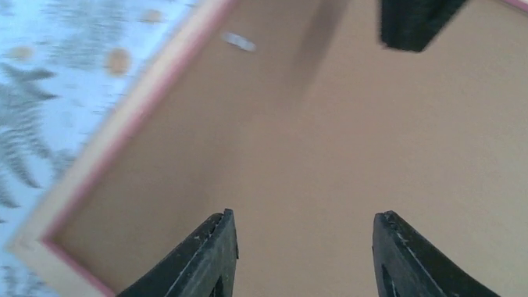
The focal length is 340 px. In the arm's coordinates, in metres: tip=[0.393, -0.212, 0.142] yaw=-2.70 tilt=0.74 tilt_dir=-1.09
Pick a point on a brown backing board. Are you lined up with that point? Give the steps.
Brown backing board: pixel (322, 130)
Spot straight below the gripper: (311, 222)
Error right in the image ≈ 0.009 m
Error up in the image ≈ 0.061 m
Image right, in the arm's axes = (cos(yaw), sin(yaw)) = (cos(-2.70), sin(-2.70)) = (-0.904, -0.427)
Image up, in the arm's axes = (-sin(yaw), cos(yaw)) = (0.427, -0.904)
Move = error right × image right + error up × image up = 0.009 × (-0.904, -0.427) + 0.061 × (0.427, -0.904) = (0.018, -0.059) m
Goal = tip + move = (0.393, -0.212) + (0.018, -0.059) = (0.411, -0.271) m
Length of the move = √(0.018² + (-0.059)²) = 0.062 m
Lined up (within 0.02 m)? 0.062 ≥ 0.02, so no
